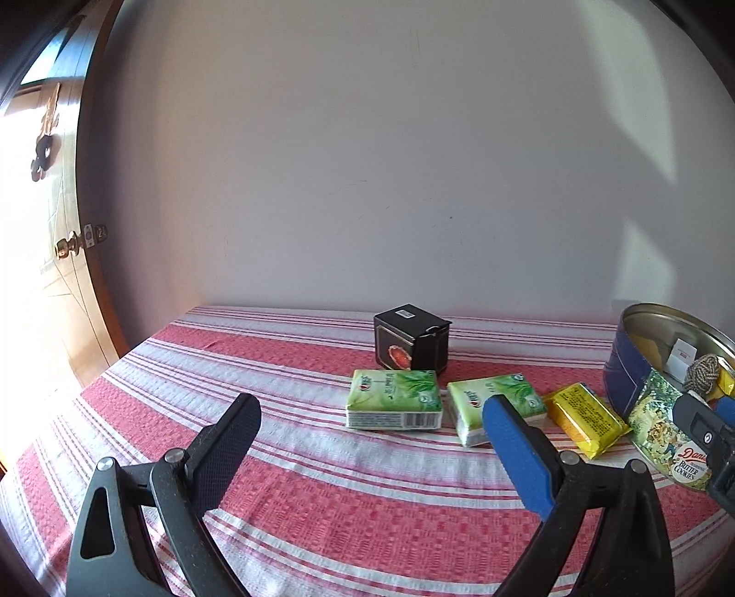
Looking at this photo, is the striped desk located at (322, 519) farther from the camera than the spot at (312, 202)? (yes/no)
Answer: no
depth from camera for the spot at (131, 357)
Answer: 32 centimetres
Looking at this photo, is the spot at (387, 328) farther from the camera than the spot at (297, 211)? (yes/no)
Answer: no
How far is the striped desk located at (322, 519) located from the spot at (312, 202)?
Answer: 38 centimetres
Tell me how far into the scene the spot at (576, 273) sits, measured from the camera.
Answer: 33 centimetres
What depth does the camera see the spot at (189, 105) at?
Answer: 34 centimetres
